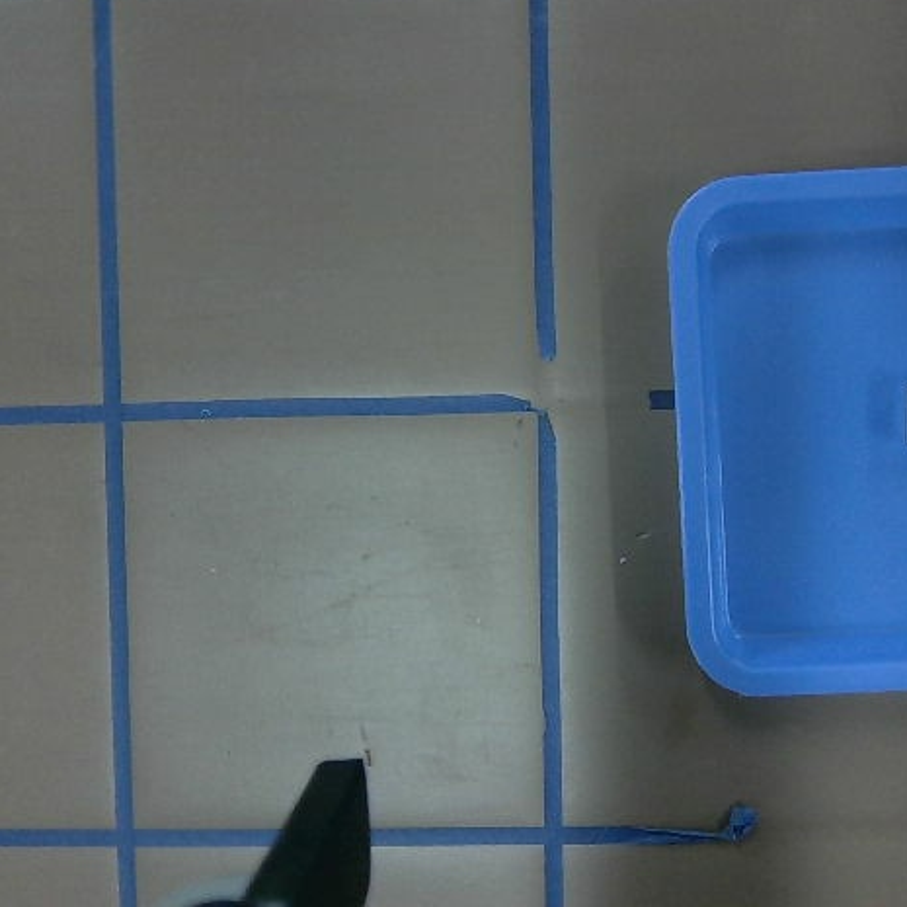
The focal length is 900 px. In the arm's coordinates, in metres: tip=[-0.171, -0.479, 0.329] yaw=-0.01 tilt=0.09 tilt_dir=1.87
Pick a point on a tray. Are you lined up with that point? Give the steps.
Tray: at (861, 560)
Spot straight below the gripper: (619, 533)
Offset right in the image ≈ 0.132 m
Offset up in the image ≈ -0.017 m
Image right, in the arm's axes = (cos(yaw), sin(yaw)) = (cos(-0.01), sin(-0.01)) = (1.000, -0.010)
Image up, in the arm's axes = (-sin(yaw), cos(yaw)) = (0.010, 1.000)
Move = offset right × image right + offset up × image up = 0.132 × (1.000, -0.010) + (-0.017) × (0.010, 1.000) = (0.132, -0.018) m
New position = tip + move = (-0.171, -0.479) + (0.132, -0.018) = (-0.039, -0.497) m
Length of the move = √(0.132² + (-0.018)²) = 0.133 m
Lined up (within 0.02 m)? 0.133 ≥ 0.02, so no
